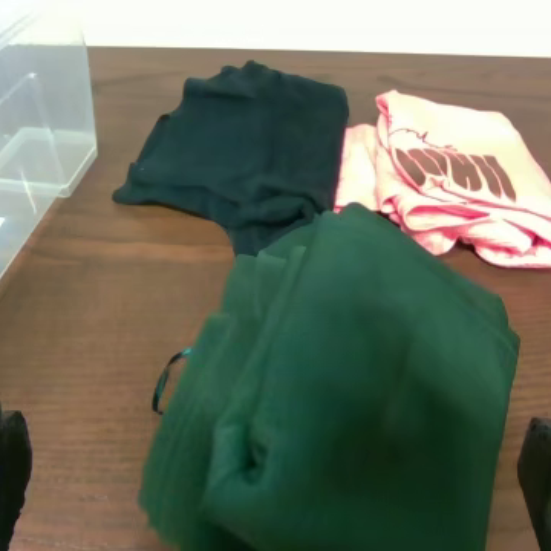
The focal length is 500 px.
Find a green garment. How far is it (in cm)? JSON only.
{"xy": [325, 450], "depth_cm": 17.0}
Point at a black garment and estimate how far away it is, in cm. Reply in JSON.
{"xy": [239, 158], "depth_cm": 36.6}
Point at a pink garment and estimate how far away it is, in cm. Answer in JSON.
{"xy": [440, 169], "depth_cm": 32.3}
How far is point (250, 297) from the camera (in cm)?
21.4
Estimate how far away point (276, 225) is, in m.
0.335
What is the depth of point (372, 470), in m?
0.176
